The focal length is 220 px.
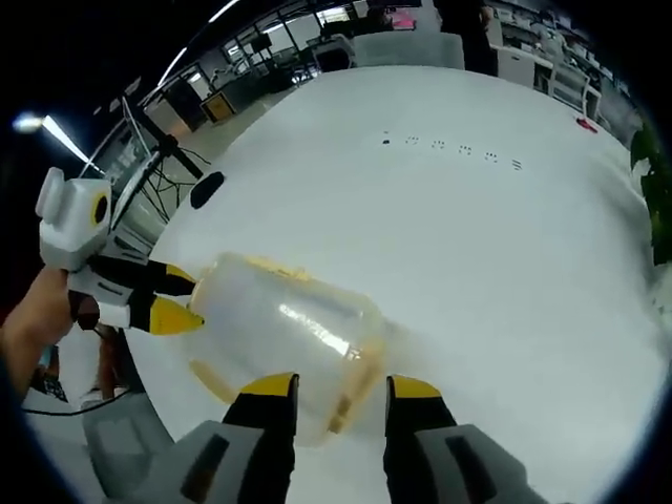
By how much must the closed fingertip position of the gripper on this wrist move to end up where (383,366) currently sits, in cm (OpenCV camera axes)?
(3.0, 3.1, 5.2)

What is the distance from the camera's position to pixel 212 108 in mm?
3149

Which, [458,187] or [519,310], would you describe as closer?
[519,310]

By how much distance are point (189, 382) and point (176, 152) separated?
2.620 feet

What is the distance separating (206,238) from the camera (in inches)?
13.76

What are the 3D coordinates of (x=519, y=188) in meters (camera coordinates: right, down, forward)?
(0.241, -0.108, 0.205)

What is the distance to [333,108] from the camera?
0.433 metres

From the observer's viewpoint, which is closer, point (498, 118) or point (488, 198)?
point (488, 198)

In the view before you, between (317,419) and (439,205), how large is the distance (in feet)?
0.862

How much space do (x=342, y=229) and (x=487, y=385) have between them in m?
0.227

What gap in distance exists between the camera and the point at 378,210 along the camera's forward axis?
254 millimetres

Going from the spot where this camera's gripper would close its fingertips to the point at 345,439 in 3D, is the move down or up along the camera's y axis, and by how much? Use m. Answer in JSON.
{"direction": "down", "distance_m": 0.099}

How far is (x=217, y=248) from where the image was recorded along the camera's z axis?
324mm

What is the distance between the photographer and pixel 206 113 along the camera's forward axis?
3.266 metres

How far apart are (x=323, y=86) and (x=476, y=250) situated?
728 millimetres

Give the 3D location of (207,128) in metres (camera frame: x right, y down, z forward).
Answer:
(-2.940, -3.194, 3.592)

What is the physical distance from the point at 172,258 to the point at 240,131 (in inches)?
123.73

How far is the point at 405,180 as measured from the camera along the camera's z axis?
0.864 ft

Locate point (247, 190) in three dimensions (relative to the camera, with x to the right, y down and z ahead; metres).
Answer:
(-0.169, -0.148, 0.371)

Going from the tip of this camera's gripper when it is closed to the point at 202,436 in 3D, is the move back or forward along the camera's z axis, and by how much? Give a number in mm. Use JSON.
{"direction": "back", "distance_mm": 84}

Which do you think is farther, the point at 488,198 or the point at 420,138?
the point at 420,138

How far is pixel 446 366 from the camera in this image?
0.530ft

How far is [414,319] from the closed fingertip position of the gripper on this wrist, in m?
0.086

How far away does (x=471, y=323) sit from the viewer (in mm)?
170

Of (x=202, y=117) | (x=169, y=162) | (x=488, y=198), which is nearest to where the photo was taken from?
(x=488, y=198)

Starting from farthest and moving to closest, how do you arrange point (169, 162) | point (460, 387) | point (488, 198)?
point (169, 162) > point (488, 198) > point (460, 387)

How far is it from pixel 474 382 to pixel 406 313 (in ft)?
0.303
